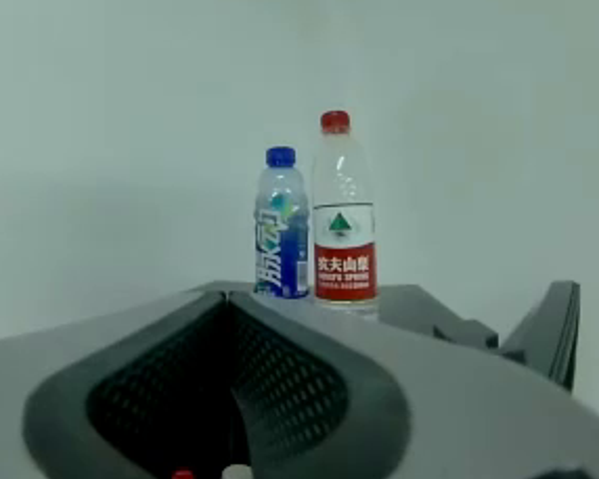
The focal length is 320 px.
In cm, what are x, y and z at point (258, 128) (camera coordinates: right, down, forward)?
(-9.7, -27.3, 74.9)

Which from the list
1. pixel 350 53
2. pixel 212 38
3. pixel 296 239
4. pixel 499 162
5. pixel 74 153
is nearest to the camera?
pixel 296 239

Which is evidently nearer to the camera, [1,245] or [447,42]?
[1,245]

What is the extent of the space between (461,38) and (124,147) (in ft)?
2.47

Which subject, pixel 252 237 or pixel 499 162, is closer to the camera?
pixel 499 162

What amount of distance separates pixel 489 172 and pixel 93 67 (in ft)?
2.71

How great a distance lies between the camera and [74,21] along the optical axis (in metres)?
0.44

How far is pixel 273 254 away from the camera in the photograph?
1.282 feet

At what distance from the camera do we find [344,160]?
1.056 ft

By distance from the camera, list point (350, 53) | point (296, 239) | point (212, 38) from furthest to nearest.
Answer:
point (350, 53)
point (212, 38)
point (296, 239)

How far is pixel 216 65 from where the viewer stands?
2.185 ft

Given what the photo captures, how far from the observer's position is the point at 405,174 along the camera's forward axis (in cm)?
71.6

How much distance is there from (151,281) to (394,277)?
1.723 feet

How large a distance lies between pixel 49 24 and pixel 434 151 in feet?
2.86

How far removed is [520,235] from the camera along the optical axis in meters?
0.56

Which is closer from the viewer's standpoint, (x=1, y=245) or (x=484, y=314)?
(x=1, y=245)

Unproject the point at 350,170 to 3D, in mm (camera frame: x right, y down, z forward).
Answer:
(53, -68, 319)

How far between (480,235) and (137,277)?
67.0 centimetres

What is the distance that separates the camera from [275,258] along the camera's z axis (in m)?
0.39

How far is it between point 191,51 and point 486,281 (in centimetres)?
80.9

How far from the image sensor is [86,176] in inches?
19.75

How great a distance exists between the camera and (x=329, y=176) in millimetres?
322

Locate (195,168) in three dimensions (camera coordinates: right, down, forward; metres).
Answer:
(-0.223, -0.149, 0.648)
